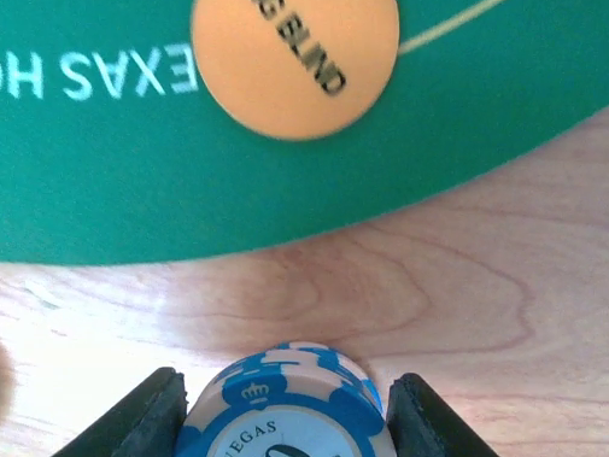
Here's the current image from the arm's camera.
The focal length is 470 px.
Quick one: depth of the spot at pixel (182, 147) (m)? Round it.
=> Around 0.12 meters.
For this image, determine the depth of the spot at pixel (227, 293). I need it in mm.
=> Maybe 126 millimeters.
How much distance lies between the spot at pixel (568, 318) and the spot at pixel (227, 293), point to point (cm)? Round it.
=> roughly 9 centimeters
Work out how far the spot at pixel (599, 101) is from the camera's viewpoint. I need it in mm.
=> It's 119 millimeters away.
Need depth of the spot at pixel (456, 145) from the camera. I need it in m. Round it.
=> The spot at pixel (456, 145) sits about 0.12 meters away.
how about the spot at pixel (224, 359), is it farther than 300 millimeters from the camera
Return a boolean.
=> false
